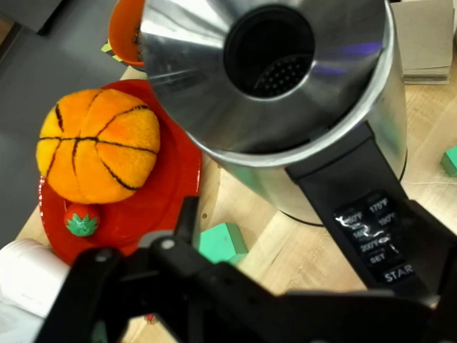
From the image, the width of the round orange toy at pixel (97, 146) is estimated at 13.6 centimeters.
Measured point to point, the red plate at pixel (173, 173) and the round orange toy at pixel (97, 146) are 9.5 centimeters apart.
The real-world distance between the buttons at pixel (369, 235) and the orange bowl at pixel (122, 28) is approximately 41.6 centimeters.
